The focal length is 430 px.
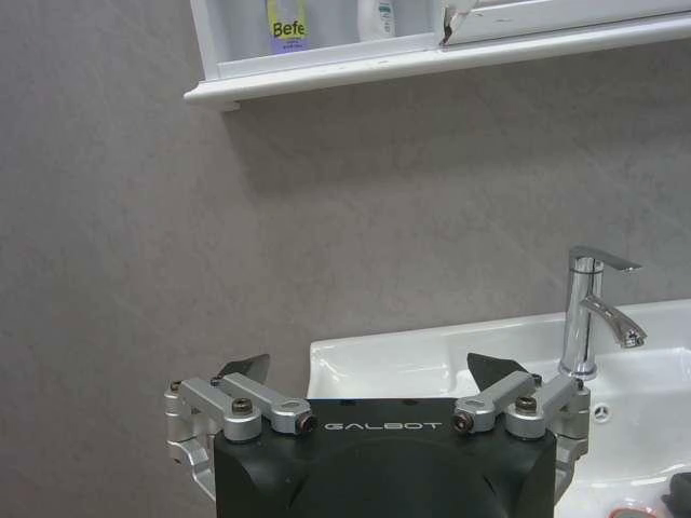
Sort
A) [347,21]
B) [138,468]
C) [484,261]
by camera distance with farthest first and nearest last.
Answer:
[138,468] > [484,261] > [347,21]

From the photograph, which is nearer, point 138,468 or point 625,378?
point 625,378

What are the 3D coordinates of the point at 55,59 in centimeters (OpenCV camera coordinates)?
(-40.2, -28.4, 58.1)

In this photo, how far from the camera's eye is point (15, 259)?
0.661 metres

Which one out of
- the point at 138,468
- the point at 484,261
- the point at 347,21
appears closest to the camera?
the point at 347,21

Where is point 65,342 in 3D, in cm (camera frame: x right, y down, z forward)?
(-46.7, 12.9, 69.9)

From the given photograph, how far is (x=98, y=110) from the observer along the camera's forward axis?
59.8cm

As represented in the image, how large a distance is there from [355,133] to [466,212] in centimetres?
19.9

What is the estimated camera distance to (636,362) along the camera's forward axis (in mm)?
631

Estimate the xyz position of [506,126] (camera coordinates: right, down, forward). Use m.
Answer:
(0.225, -0.194, 0.592)

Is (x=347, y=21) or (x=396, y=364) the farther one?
(x=396, y=364)

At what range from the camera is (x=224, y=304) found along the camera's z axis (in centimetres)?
67.5

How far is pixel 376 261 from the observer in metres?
0.650

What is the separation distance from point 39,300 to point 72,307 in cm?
5.4

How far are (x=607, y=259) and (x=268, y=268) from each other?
0.464m

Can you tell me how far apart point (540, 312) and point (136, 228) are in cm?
64.1

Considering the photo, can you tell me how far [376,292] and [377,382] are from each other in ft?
0.445

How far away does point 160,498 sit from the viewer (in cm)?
78.4

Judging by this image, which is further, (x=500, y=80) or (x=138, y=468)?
(x=138, y=468)

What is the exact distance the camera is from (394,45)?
482 millimetres

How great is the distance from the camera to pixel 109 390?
72.3 centimetres

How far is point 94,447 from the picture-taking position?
2.478 ft

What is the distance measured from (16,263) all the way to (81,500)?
0.462 meters
